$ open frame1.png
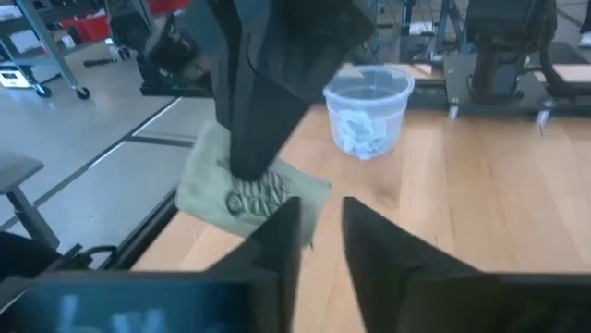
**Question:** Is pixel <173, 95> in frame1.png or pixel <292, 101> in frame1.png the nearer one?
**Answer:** Pixel <292, 101> in frame1.png.

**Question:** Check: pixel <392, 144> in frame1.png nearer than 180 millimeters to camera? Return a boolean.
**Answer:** False

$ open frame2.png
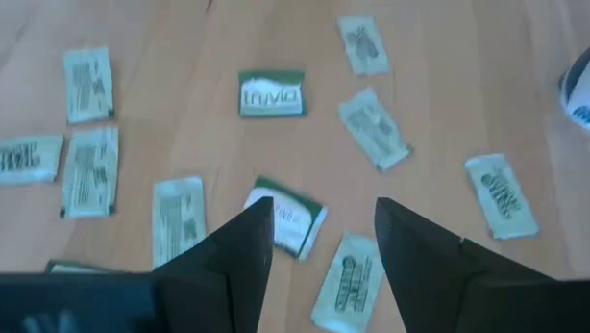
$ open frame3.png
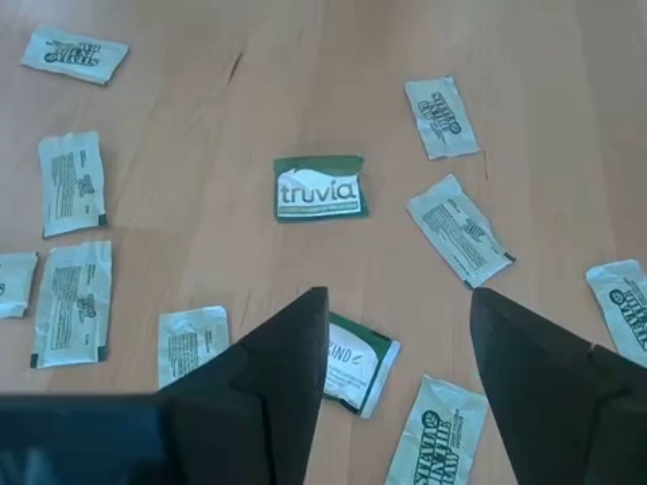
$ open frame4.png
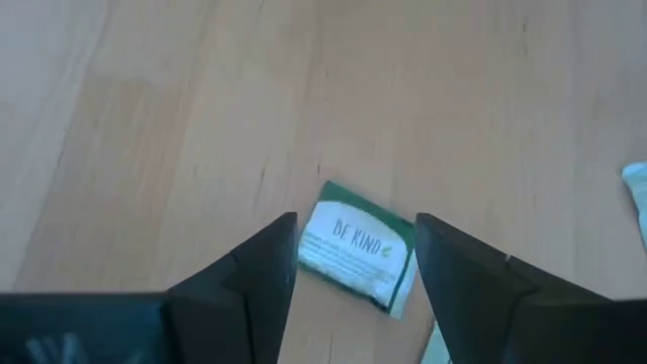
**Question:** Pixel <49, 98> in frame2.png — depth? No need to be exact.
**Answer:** Estimated at 227 millimeters.

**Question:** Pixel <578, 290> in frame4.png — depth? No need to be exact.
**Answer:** Roughly 62 millimeters from the viewpoint.

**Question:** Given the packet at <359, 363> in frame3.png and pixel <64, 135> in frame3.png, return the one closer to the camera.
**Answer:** the packet at <359, 363> in frame3.png

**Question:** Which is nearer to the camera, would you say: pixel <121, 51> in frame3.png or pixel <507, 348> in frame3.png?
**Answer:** It looks like pixel <507, 348> in frame3.png is nearer.

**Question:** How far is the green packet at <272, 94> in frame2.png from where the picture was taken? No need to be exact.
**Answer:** The depth is 238 millimeters.

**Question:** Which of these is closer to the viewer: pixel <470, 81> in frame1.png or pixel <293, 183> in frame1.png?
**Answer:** Pixel <293, 183> in frame1.png, by the look of it.

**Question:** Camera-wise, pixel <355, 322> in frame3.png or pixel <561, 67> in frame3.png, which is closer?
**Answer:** Pixel <355, 322> in frame3.png, I think.

